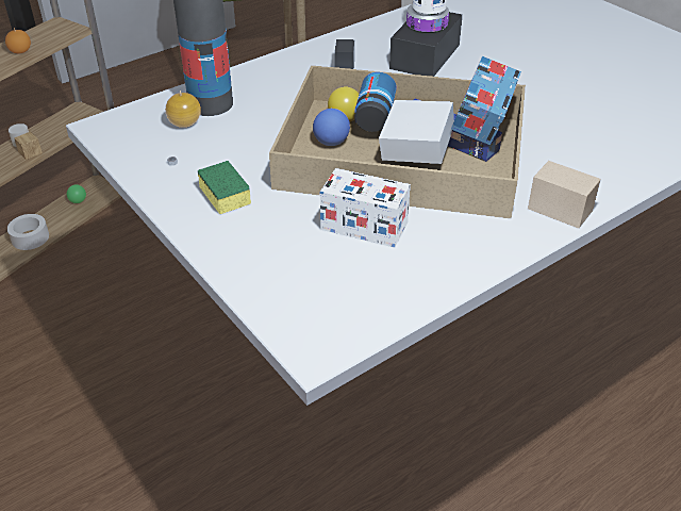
the sponge near [223, 186] depth value: 1.3 metres
farther one between the box near [486, 100] and the point at [404, 63]: The point at [404, 63]
viewer distance to the jar near [375, 101]: 1.4 metres
distance from camera to the point at [417, 149]: 1.4 metres
